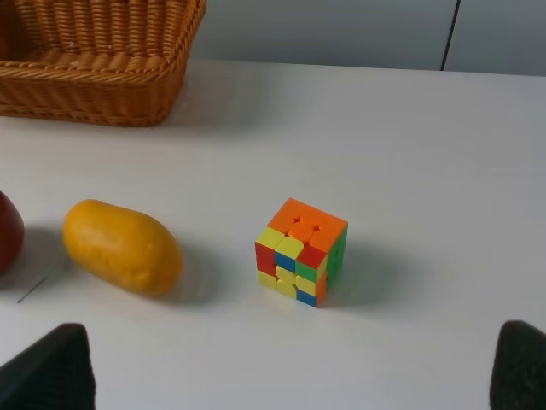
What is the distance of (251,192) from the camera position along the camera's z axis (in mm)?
508

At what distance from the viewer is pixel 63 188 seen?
1.694 ft

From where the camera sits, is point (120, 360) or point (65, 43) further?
point (65, 43)

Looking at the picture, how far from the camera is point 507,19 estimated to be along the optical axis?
0.63 m

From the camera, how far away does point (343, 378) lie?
384 mm

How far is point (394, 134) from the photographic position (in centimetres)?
55.6

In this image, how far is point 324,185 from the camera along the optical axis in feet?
1.68

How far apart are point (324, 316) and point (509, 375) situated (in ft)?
1.07

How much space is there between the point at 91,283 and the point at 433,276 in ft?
0.95

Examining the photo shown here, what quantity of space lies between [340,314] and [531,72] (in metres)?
0.46

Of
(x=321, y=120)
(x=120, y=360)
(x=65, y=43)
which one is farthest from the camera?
(x=65, y=43)

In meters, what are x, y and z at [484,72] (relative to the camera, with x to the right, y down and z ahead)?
(0.275, -0.176, 0.691)

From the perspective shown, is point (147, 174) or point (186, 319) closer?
point (186, 319)

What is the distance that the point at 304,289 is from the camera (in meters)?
0.41

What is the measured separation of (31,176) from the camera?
0.53 meters

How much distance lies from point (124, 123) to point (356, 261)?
0.969 feet

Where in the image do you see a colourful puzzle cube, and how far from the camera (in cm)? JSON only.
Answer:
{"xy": [300, 251], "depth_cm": 38.3}

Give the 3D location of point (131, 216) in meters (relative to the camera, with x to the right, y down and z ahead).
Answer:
(-0.115, 0.008, 0.418)
